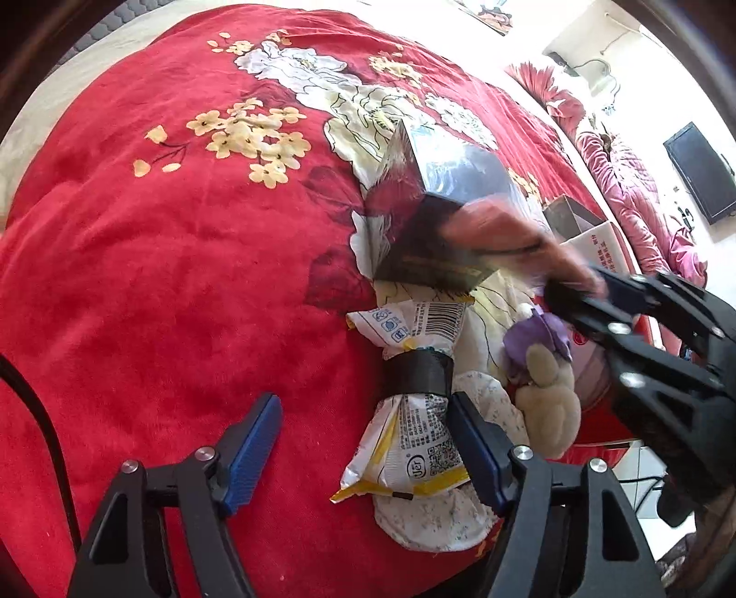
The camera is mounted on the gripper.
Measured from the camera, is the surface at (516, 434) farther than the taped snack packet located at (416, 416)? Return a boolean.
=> true
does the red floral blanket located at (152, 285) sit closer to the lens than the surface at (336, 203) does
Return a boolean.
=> true
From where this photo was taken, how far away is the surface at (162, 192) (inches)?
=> roughly 4.3 in
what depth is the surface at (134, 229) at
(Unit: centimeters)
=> roughly 9.8 cm
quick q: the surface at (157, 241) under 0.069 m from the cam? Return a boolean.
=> false
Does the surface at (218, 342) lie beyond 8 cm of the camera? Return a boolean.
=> true
